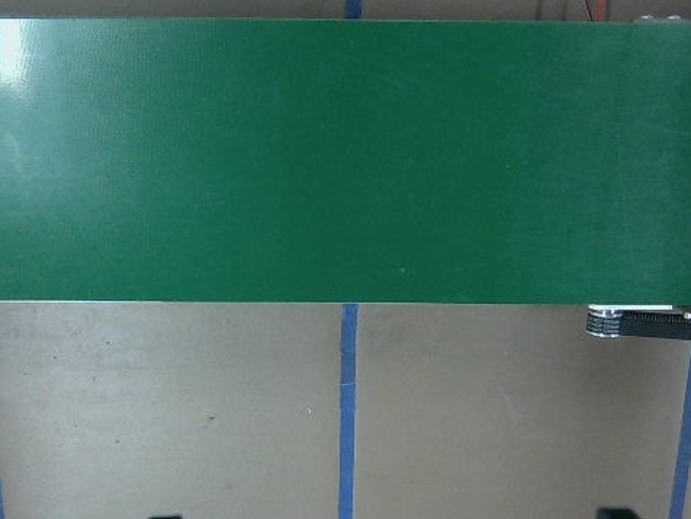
**Calculate the distance from the surface at x=119, y=461 to the surface at x=383, y=320. (Unit: mm)**
My estimate is 209 millimetres.

**What's the depth of the surface at x=655, y=130 in this frame (mm)?**
Roughly 362 millimetres from the viewpoint.

**What is the depth value of the surface at x=119, y=461 (mm)?**
Roughly 464 millimetres from the viewpoint.

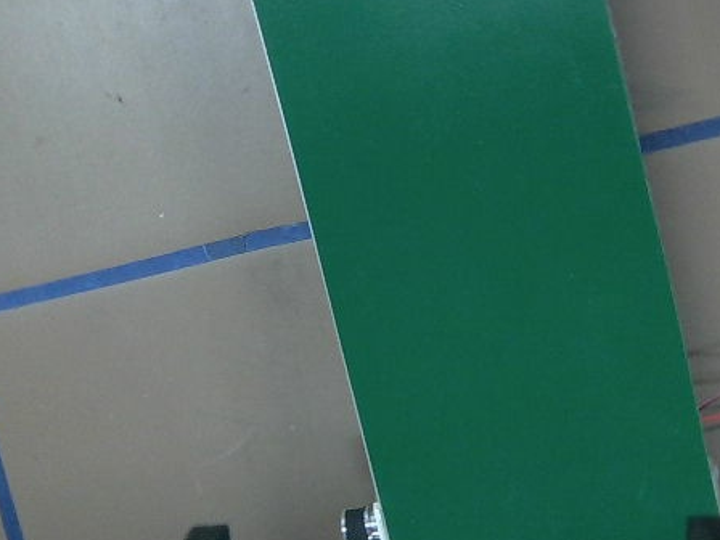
**Calculate the distance from the surface at x=359, y=7 to the surface at x=497, y=457. (Unit: mm)**
My estimate is 210 millimetres.

**What's the depth of the surface at x=283, y=294 in this frame (mm)?**
Roughly 417 millimetres from the viewpoint.

**What is the depth value of the surface at x=359, y=7 (mm)?**
Roughly 327 millimetres from the viewpoint.

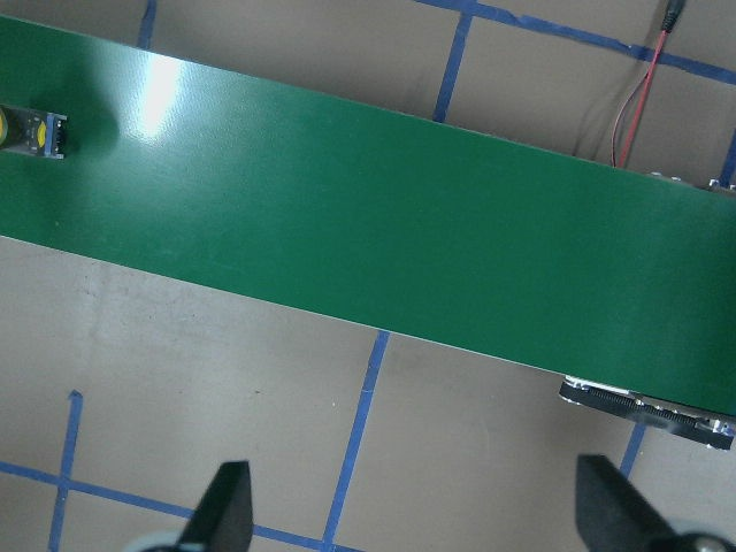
**Calculate the distance from the surface at x=520, y=308 to the surface at x=667, y=361. (Unit: mm)**
My estimate is 114 millimetres.

**What's the depth of the surface at x=35, y=514 in this frame (mm)?**
Roughly 493 millimetres from the viewpoint.

**What is the depth value of the surface at x=520, y=308 (mm)?**
Roughly 379 millimetres from the viewpoint.

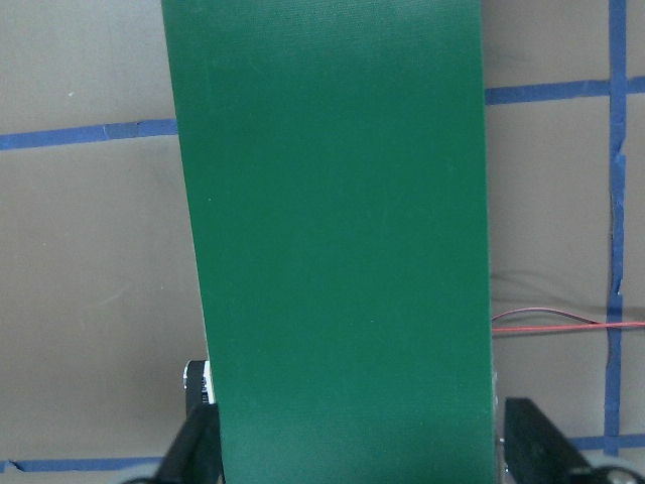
**Calculate the distance from the surface at x=95, y=66 to the surface at x=554, y=464. (Unit: mm)**
My estimate is 323 millimetres.

**What's the depth of the surface at x=34, y=343 in this frame (mm)?**
Roughly 336 millimetres from the viewpoint.

**What is the depth value of the surface at x=95, y=66 (mm)?**
Roughly 301 millimetres from the viewpoint.

